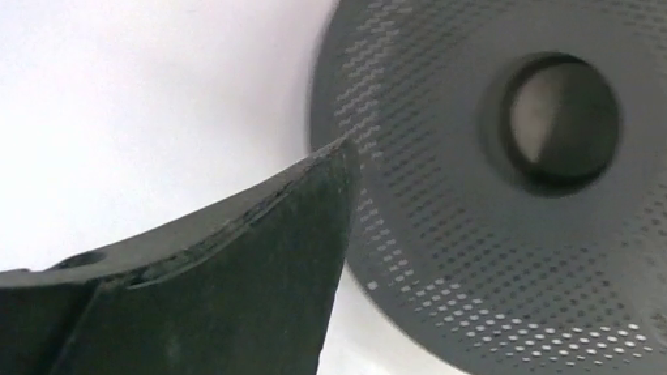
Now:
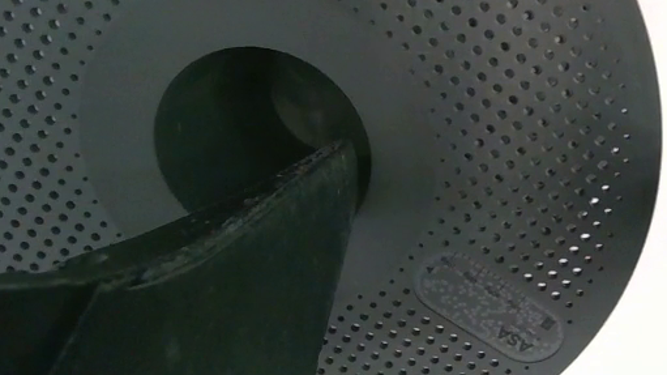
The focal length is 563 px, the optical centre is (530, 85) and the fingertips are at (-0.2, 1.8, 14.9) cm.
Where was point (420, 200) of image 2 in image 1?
[638, 190]
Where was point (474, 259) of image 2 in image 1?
[659, 248]
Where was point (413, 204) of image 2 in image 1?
[631, 191]
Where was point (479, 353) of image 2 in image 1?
[632, 326]
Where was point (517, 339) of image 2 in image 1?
[665, 325]
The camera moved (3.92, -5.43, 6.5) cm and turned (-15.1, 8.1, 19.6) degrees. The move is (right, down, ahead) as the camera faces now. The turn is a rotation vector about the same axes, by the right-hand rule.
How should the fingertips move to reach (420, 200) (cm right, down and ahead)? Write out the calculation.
In image 1: (638, 190)
Lens distortion: small
Without the rotation = (638, 190) rotated by (15.1, -8.1, -19.6) degrees = (561, 15)
Disparity in y = 15 - 200 = -185 px
Pixels from centre = 15 - 85 = -70 px
Depth = (focal length * move down - pixels from centre * move ahead) / disparity = (563 * (-5.43) - (-70) * 6.5) / (-185) = (-3057.09 - (-455)) / (-185) = -2602.09 / (-185) = 14.1 cm
Right of the camera = (x - centre x) * depth / focal length = (420 - 530) * 14.1 / 563 = -2.8 cm
Down from the camera = (y - centre y) * depth / focal length = (200 - 85) * 14.1 / 563 = 2.9 cm
From the fingertips = (right, down, depth) - fingertips = (-2.8, 2.9, 14.1) - (-0.2, 1.8, 14.9) = (-2.6, 1.1, -0.8) cm
Would closing now pinch that exact spot? maybe
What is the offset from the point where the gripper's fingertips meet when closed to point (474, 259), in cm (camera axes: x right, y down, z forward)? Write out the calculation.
In image 1: (659, 248)
Lens distortion: small
Without the rotation = (659, 248) rotated by (15.1, -8.1, -19.6) degrees = (596, 60)
Disparity in y = 60 - 259 = -199 px
Pixels from centre = 60 - 85 = -25 px
Depth = (focal length * move down - pixels from centre * move ahead) / disparity = (563 * (-5.43) - (-25) * 6.5) / (-199) = (-3057.09 - (-162.5)) / (-199) = -2894.59 / (-199) = 14.5 cm
Right of the camera = (x - centre x) * depth / focal length = (474 - 530) * 14.5 / 563 = -1.4 cm
Down from the camera = (y - centre y) * depth / focal length = (259 - 85) * 14.5 / 563 = 4.5 cm
From the fingertips = (right, down, depth) - fingertips = (-1.4, 4.5, 14.5) - (-0.2, 1.8, 14.9) = (-1.2, 2.7, -0.4) cm
Would closing now pinch that exact spot? maybe
